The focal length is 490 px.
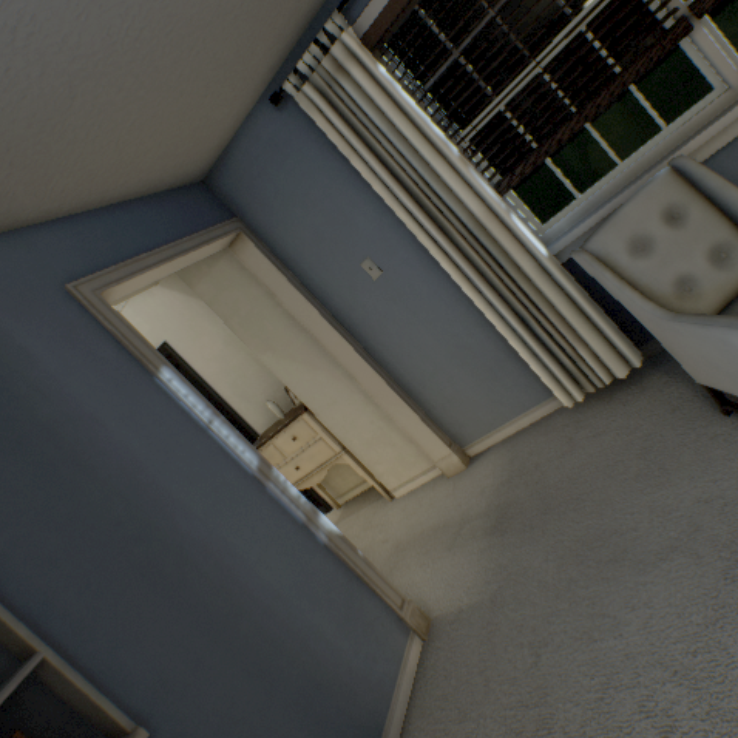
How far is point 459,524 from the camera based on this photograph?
9.40ft

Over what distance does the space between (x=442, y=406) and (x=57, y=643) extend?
2.31 m

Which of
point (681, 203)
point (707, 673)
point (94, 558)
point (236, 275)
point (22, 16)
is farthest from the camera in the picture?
point (236, 275)

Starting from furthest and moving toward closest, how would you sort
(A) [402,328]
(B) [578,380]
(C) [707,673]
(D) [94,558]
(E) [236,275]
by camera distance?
(E) [236,275] > (A) [402,328] > (B) [578,380] > (D) [94,558] > (C) [707,673]

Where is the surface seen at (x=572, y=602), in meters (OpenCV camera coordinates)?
(0.74, 0.84, 1.88)

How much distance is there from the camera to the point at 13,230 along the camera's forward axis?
2000 mm

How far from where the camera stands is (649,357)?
267 centimetres

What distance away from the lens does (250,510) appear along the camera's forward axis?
2097 mm

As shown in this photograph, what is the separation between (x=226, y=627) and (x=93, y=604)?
1.47 ft

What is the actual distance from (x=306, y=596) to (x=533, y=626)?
88 centimetres

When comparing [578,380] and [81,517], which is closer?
[81,517]

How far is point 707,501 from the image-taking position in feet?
5.74

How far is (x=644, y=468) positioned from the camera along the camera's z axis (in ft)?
6.86

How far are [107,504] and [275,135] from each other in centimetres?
209

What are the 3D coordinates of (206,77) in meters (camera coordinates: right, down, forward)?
(-0.73, -1.30, 2.11)

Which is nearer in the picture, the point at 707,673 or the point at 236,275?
the point at 707,673

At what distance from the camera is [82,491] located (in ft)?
5.59

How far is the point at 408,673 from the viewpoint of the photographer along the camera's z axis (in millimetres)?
2214

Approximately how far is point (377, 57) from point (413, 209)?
2.64 ft

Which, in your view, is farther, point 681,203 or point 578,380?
point 578,380

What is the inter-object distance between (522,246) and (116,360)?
193 centimetres

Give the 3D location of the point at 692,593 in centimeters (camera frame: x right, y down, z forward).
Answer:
(99, 68, 156)

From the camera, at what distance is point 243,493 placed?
211cm
